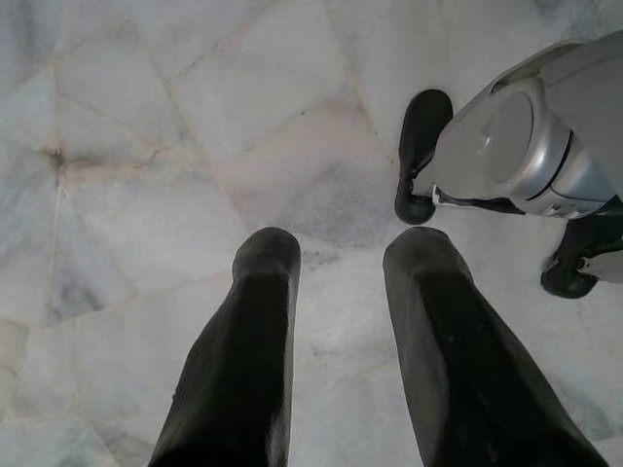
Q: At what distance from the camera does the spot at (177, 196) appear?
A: 59.4 cm.
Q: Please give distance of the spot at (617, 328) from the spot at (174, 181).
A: 70.9 cm.
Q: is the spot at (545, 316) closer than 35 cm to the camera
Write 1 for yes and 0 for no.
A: 0
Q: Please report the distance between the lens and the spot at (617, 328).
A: 58.2 cm.
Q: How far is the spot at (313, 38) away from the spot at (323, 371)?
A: 50.3 cm.
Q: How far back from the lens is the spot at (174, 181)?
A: 58.9 cm.
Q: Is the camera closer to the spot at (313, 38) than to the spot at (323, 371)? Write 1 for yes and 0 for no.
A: 1
